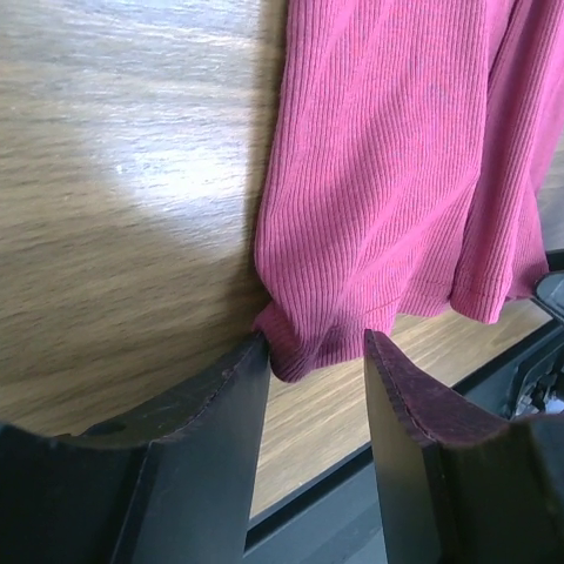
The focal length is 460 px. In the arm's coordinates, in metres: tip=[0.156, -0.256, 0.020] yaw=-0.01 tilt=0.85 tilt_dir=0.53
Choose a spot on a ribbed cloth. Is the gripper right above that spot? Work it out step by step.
Ribbed cloth: pixel (425, 108)
Going straight down, the gripper lands at: (315, 338)
Gap right in the picture ≈ 0.048 m
Gap up in the picture ≈ 0.065 m
Picture right, in the arm's axes = (cos(yaw), sin(yaw)) = (cos(-0.01), sin(-0.01)) = (1.000, -0.010)
Picture up, in the arm's axes = (-sin(yaw), cos(yaw)) = (0.010, 1.000)
Move = gap right · picture right + gap up · picture up = 0.048 · (1.000, -0.010) + 0.065 · (0.010, 1.000) = (0.049, 0.065) m
Target = tip + move = (0.156, -0.256) + (0.049, 0.065) = (0.205, -0.191) m
Distance to move = √(0.049² + 0.065²) = 0.081 m
Lined up (within 0.02 m)? 0.081 ≥ 0.02, so no
